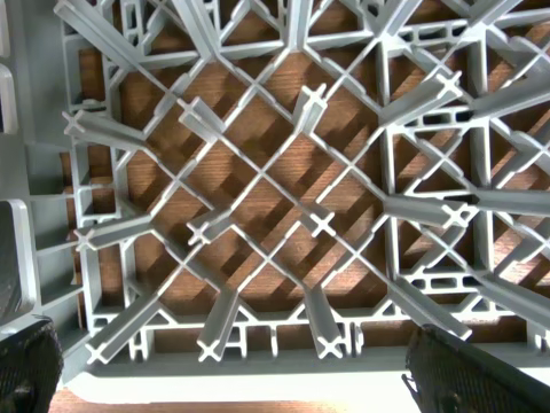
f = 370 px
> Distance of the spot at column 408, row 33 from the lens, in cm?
23.1
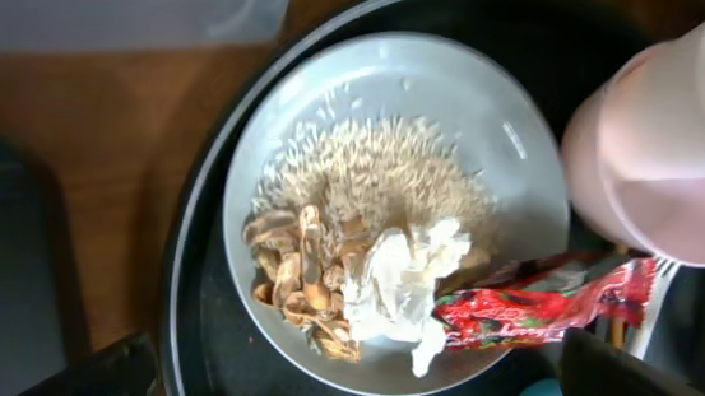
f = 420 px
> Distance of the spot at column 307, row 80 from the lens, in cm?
20.9
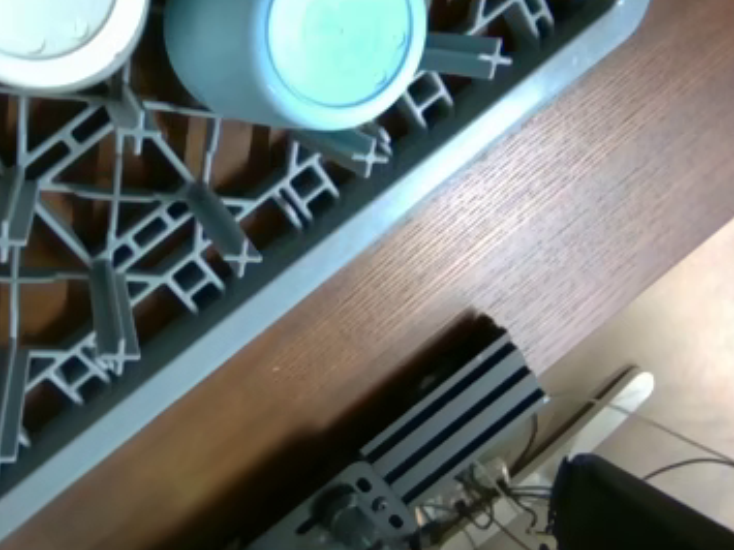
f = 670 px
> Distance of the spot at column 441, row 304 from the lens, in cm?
38.0
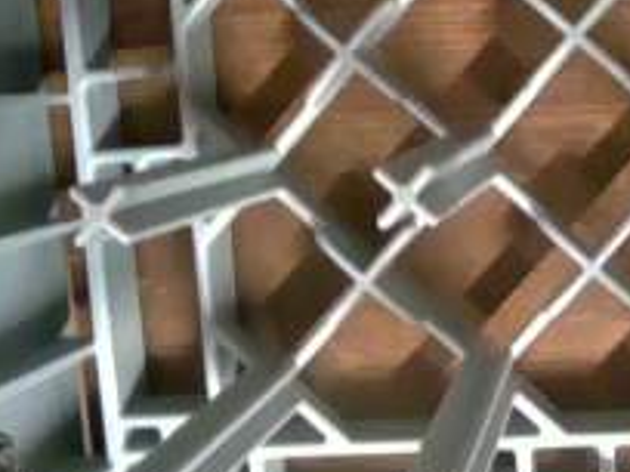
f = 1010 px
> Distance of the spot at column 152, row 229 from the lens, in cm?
18.5
